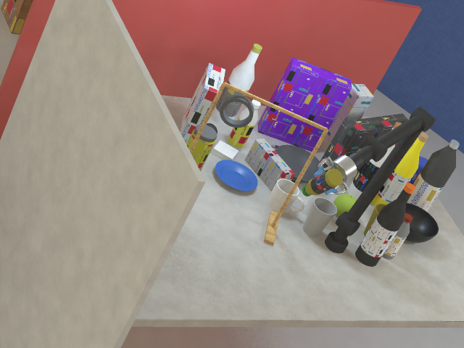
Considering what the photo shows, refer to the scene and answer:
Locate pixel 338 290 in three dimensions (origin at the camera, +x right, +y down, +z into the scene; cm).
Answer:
(31.5, 34.5, 410.3)

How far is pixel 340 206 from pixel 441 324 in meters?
0.490

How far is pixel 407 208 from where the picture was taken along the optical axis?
4.521 meters

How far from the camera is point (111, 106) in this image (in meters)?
3.775

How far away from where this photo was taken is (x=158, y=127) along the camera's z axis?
3.540 m

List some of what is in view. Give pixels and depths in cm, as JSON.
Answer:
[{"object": "box", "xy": [305, 100], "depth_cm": 452.6}]

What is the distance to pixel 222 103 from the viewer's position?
3.971m

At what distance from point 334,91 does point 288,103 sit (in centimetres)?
15.7

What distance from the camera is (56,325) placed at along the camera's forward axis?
3.984m

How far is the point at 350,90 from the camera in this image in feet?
15.289

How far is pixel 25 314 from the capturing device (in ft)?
13.717

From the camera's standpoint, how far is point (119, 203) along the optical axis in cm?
369.6

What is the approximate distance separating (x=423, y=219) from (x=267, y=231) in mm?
631

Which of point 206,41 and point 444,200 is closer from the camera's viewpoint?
point 206,41

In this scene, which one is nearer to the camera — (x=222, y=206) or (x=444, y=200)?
(x=222, y=206)

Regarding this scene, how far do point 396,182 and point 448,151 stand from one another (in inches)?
7.67

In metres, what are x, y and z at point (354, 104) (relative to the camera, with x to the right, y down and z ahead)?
(0.410, -0.235, 4.645)

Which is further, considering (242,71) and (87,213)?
(242,71)
